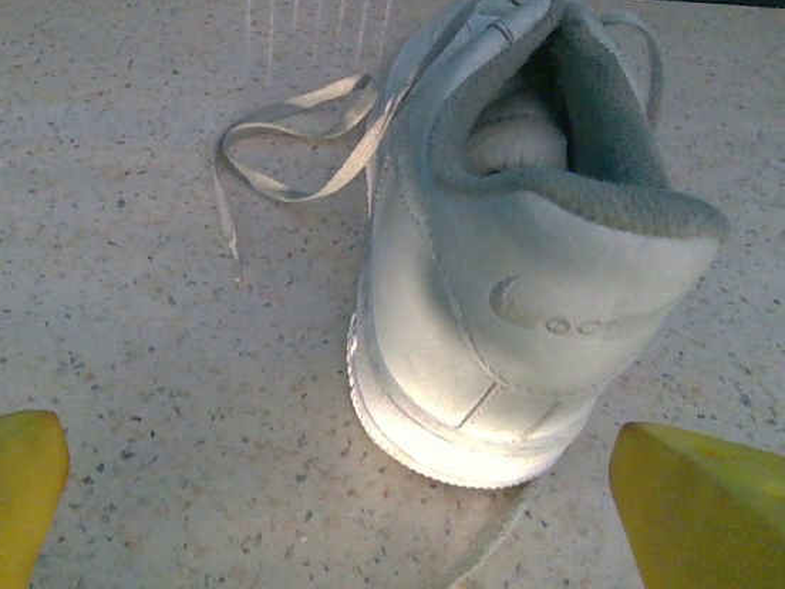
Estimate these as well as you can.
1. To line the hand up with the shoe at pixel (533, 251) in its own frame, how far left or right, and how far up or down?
right: 3.6cm / up: 2.6cm
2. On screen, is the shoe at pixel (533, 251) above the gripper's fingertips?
yes
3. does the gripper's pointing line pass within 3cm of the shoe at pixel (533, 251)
no
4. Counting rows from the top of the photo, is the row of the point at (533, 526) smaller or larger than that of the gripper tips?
larger
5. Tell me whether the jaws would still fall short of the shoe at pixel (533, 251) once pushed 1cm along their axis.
yes
